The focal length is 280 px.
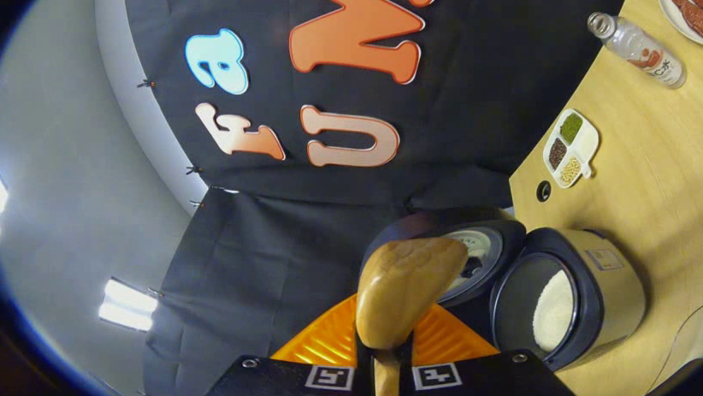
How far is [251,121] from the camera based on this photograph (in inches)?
31.31

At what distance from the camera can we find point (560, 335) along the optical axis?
0.293 metres

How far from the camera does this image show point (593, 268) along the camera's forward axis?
206mm

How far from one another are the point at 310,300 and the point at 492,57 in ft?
3.582

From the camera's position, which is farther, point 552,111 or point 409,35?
point 552,111

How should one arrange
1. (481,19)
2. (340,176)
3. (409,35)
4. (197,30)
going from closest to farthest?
(481,19), (409,35), (197,30), (340,176)

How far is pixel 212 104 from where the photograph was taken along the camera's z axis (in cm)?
75.4

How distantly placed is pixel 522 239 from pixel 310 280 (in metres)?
0.874

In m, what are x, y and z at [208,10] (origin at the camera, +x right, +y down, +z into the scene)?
(-0.378, -0.498, 0.448)

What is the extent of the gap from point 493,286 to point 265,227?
94.5 cm

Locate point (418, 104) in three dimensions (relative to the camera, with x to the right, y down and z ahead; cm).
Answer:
(16.3, -25.8, 61.8)

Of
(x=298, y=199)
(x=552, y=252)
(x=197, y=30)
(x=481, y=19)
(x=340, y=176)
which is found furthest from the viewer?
(x=298, y=199)

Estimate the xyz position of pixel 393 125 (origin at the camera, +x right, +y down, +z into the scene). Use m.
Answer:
(0.112, -0.220, 0.700)

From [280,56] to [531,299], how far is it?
80.5 centimetres

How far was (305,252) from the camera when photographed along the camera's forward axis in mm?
1081

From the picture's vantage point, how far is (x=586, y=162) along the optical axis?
15.47 inches

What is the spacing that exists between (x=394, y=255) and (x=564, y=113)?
0.652 m

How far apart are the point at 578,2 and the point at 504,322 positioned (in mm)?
741

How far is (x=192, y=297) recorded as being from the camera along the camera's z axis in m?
0.982

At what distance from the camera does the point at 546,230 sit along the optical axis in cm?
31.1

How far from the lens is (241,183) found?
1.115 metres

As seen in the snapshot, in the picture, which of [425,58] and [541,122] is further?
[541,122]

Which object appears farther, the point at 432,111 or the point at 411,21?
the point at 432,111
